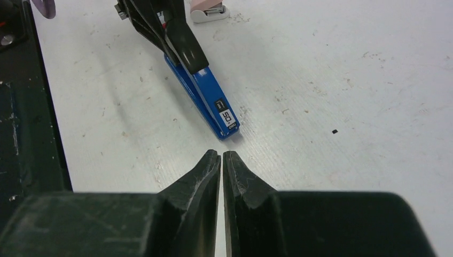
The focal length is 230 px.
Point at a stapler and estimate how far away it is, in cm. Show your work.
Pixel: (203, 13)
Endpoints: (190, 11), (229, 11)
Apparent size = 229 - 190 = 39 px
Actual size: about 6.7 cm
Depth = focal length * actual size / apparent size = 230 * 6.7 / 39 = 39.5 cm
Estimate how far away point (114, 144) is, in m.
0.344
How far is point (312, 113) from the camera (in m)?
0.308
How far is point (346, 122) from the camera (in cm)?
29.5
